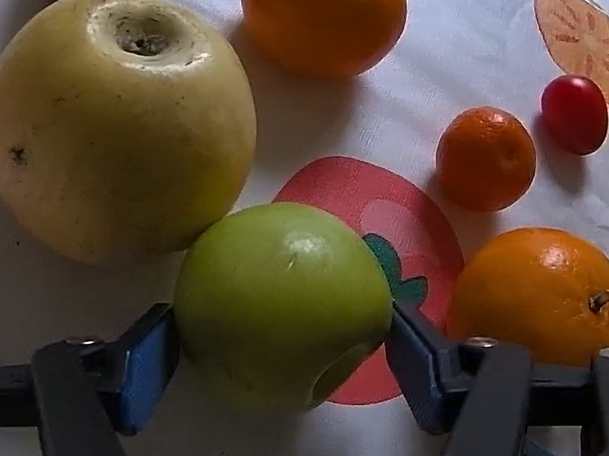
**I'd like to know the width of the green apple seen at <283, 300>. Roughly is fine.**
5 centimeters

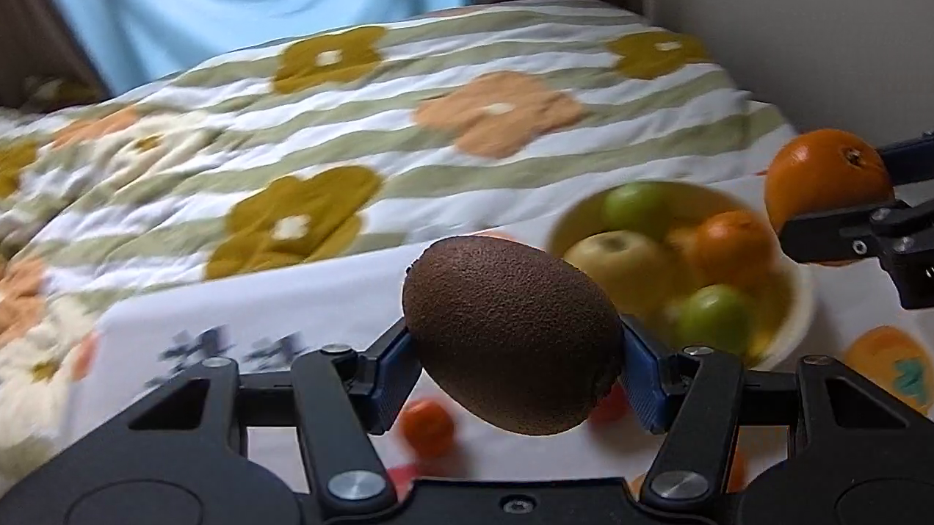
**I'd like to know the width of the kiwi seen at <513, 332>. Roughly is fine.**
6 centimeters

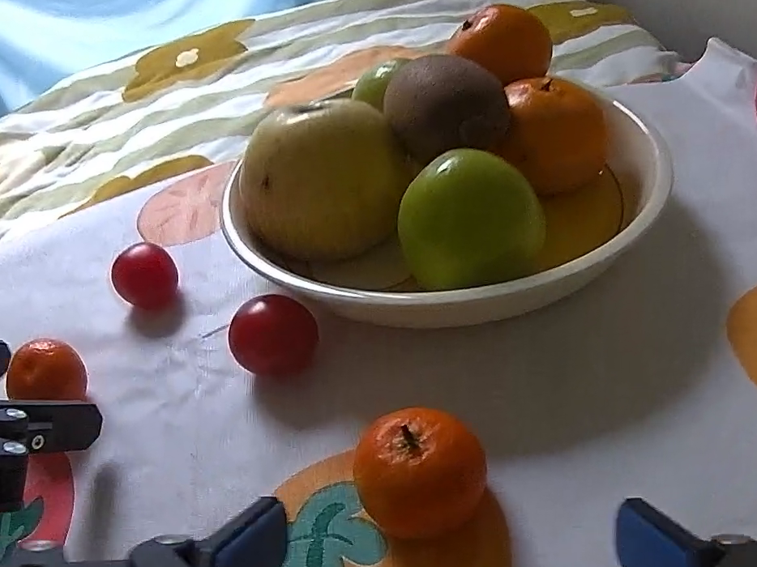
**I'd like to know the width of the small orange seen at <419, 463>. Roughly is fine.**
4 centimeters

